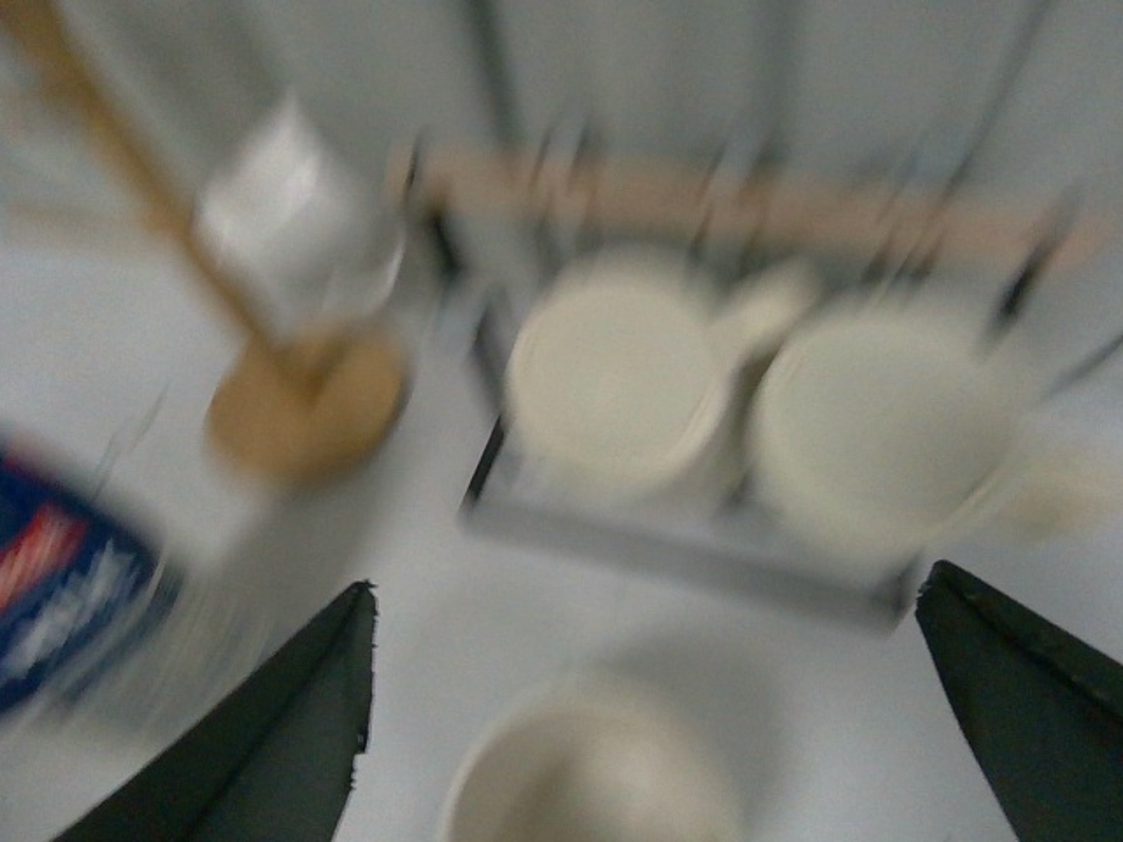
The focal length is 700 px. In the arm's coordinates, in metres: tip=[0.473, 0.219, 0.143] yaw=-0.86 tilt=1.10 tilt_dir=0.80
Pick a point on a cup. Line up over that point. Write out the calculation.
Cup: at (593, 762)
Spot straight below the gripper: (675, 773)
Gap right in the image ≈ -0.028 m
Gap up in the image ≈ 0.001 m
Image right, in the arm's axes = (cos(yaw), sin(yaw)) = (cos(-0.86), sin(-0.86)) = (0.652, -0.758)
Image up, in the arm's axes = (-sin(yaw), cos(yaw)) = (0.758, 0.652)
Move = gap right × image right + gap up × image up = -0.028 × (0.652, -0.758) + 0.001 × (0.758, 0.652) = (-0.017, 0.022) m
Goal = tip + move = (0.473, 0.219) + (-0.017, 0.022) = (0.456, 0.241) m
Length of the move = √((-0.017)² + 0.022²) = 0.028 m
Lined up already (within 0.02 m)? 0.028 ≥ 0.02, so no
